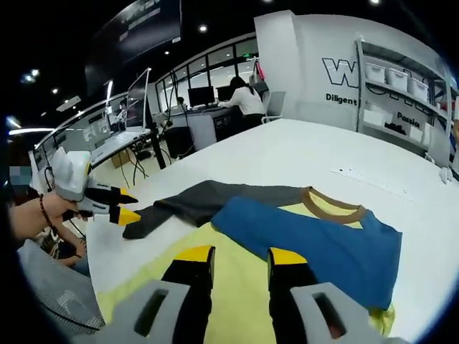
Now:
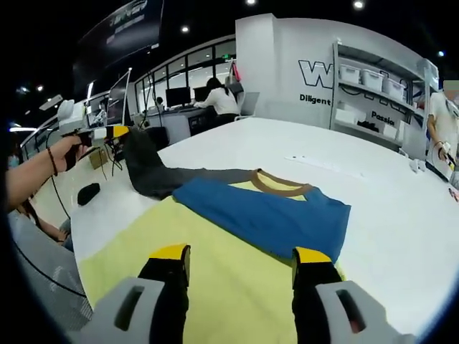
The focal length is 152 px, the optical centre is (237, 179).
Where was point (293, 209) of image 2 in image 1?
[351, 240]
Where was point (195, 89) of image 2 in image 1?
[218, 89]
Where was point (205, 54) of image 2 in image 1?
[225, 53]
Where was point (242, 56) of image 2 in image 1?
[264, 54]
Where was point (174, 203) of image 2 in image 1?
[214, 233]
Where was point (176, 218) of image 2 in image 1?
[218, 254]
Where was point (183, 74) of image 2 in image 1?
[205, 73]
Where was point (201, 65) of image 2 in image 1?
[222, 64]
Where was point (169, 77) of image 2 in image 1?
[190, 77]
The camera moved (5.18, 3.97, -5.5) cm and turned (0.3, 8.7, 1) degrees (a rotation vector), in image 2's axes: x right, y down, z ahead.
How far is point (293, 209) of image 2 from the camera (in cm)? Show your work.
In image 1: (351, 240)
Lens distortion: too large to triangulate
Depth ≈ 24.9 cm
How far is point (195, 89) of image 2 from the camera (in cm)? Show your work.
In image 1: (218, 89)
Lens distortion: too large to triangulate
Depth ≈ 342.9 cm
